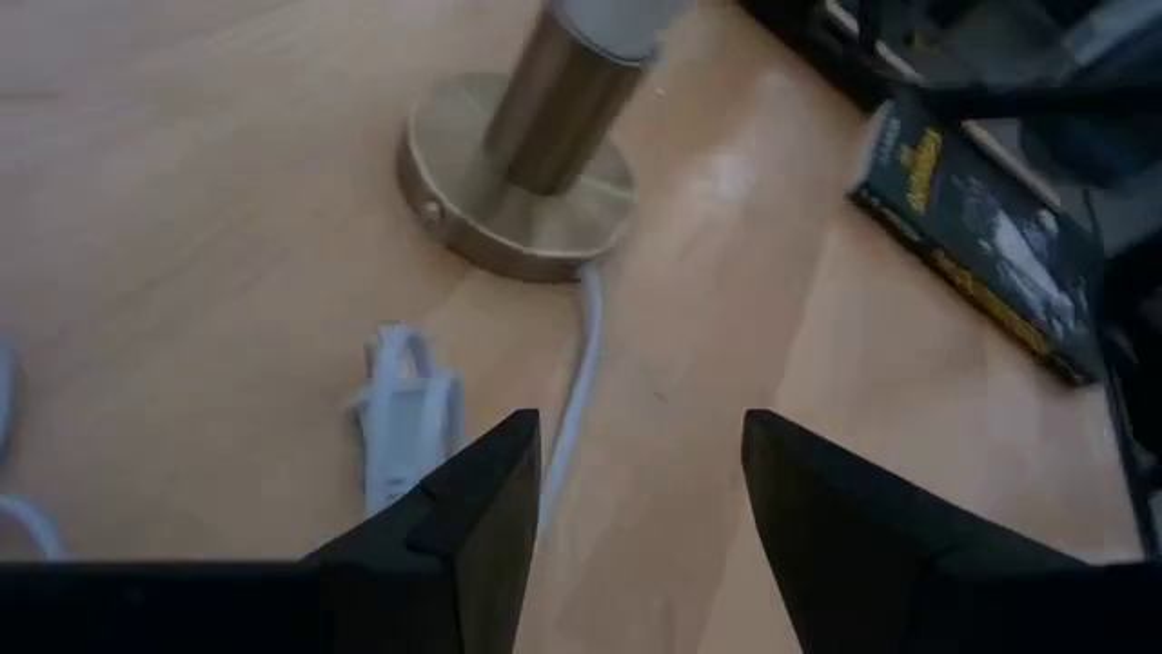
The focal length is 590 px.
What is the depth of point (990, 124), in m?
0.496
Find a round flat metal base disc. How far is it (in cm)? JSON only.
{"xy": [518, 175], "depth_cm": 21.4}
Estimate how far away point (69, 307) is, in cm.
14.7
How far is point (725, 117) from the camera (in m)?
0.362
